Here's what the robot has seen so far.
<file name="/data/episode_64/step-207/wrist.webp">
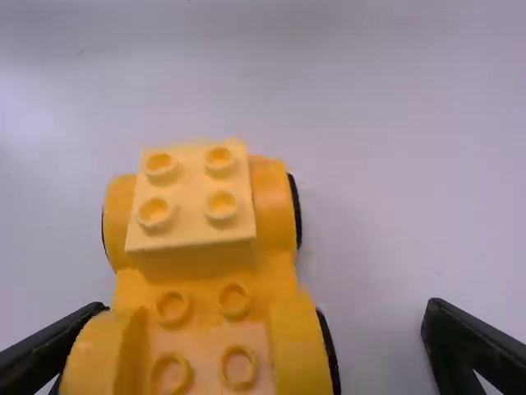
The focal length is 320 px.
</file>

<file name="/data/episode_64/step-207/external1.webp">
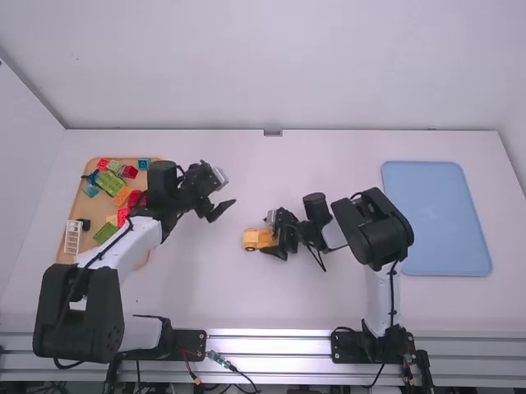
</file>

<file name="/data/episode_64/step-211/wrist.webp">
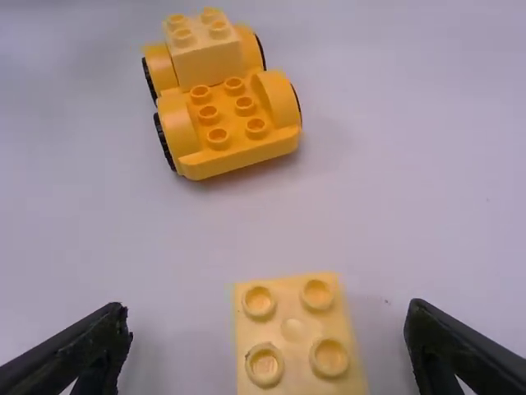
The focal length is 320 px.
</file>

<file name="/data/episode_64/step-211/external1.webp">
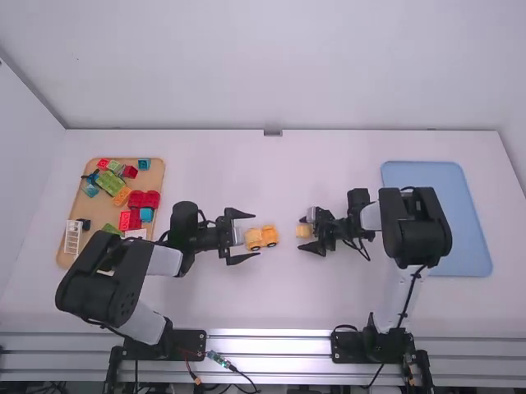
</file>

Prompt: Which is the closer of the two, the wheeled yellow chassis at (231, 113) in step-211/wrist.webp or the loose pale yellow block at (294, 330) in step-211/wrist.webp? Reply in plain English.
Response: The loose pale yellow block, I think.

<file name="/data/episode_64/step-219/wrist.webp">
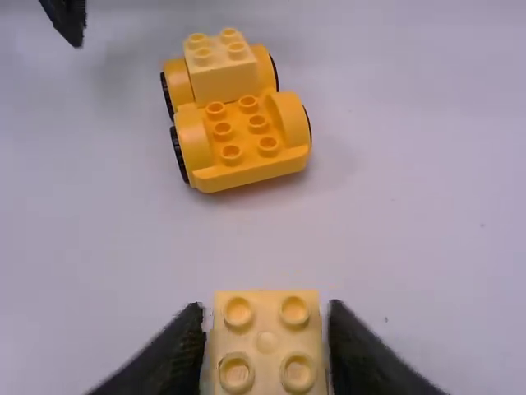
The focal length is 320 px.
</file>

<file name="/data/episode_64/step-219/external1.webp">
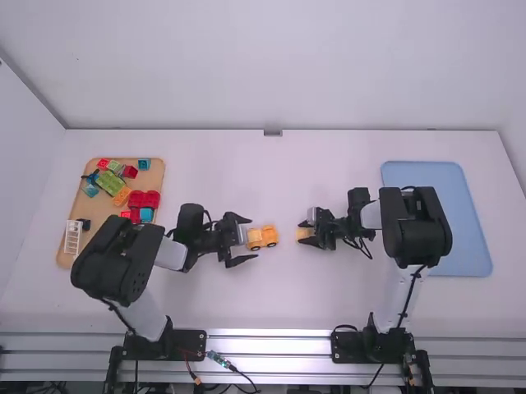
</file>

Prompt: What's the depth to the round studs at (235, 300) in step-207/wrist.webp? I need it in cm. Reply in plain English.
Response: I'd estimate 8.7 cm.

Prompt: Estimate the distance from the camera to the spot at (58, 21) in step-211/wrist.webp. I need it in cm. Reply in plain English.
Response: The camera is 26.5 cm from the spot at (58, 21) in step-211/wrist.webp.

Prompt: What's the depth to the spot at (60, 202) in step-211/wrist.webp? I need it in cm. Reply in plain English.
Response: Looks like 14.9 cm.

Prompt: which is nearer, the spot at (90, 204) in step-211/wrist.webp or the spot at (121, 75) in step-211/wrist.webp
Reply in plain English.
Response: Closer: the spot at (90, 204) in step-211/wrist.webp

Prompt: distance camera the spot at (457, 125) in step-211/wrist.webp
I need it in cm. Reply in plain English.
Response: 16.2 cm or so.

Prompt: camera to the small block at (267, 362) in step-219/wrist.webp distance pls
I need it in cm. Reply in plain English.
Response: Depth: 8.9 cm.

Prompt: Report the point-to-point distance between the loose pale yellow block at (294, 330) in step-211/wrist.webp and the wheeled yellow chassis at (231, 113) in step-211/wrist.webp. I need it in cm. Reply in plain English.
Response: Best guess: 9.5 cm.

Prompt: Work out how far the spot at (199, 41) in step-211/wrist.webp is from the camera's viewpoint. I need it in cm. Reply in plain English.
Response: Somewhere near 14.6 cm.

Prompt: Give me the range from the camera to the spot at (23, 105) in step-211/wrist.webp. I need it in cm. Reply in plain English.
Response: About 19.7 cm from the camera.

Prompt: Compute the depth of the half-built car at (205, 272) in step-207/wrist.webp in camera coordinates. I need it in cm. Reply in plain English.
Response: I'd say 9.0 cm.

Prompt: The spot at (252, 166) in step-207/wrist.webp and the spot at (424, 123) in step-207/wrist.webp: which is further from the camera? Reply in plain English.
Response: Probably the spot at (424, 123) in step-207/wrist.webp.

